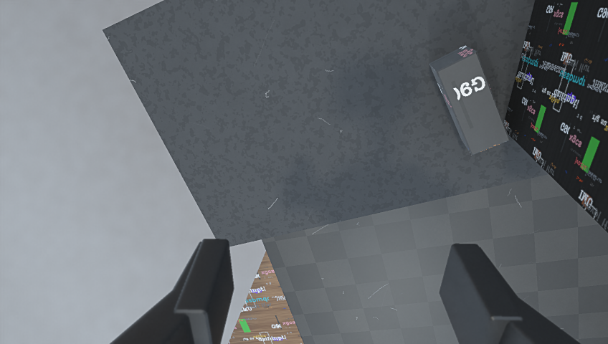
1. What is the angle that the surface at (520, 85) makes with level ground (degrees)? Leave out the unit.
90
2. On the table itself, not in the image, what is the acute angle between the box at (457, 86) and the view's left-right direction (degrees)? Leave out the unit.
60
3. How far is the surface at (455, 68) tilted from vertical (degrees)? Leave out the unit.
89
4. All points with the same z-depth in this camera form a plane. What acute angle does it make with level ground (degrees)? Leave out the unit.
27
